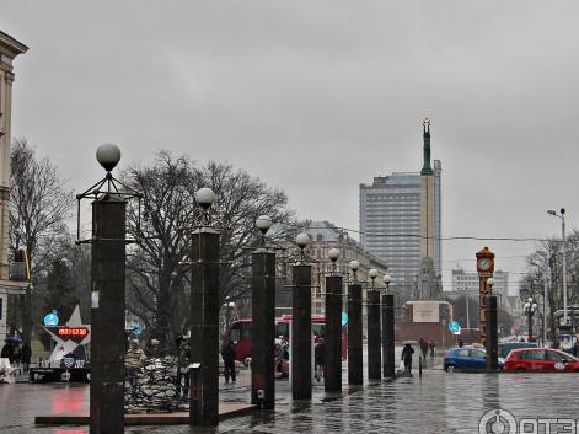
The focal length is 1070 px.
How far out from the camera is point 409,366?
4749 cm

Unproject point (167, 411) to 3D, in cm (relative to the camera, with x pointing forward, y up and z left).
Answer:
(2226, -402, 252)

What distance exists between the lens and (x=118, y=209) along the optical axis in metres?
16.6

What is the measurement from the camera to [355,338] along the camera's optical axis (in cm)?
3657

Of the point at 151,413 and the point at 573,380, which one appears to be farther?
the point at 573,380

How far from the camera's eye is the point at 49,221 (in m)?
70.4

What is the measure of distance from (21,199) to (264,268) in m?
47.8

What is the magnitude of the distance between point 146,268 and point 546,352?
30642mm

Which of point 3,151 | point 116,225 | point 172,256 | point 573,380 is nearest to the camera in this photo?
point 116,225

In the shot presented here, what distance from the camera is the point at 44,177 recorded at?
70792mm

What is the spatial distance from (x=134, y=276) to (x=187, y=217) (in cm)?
1502

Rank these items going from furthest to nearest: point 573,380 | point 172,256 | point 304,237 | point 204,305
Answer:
point 172,256
point 573,380
point 304,237
point 204,305

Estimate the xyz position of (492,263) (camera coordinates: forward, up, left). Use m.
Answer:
(65.55, -2.85, -12.40)

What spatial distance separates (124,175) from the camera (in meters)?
68.6

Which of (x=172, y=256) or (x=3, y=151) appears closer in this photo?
(x=3, y=151)

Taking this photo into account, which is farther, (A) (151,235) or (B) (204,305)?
(A) (151,235)

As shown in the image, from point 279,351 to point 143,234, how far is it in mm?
18372

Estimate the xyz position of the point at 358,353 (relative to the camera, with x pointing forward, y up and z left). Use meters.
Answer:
(37.04, -4.71, -2.37)

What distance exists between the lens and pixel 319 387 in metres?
36.4

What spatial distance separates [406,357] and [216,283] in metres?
28.4

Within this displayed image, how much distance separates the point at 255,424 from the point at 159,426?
1.84 metres

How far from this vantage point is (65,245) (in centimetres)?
7759

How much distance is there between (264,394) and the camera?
968 inches
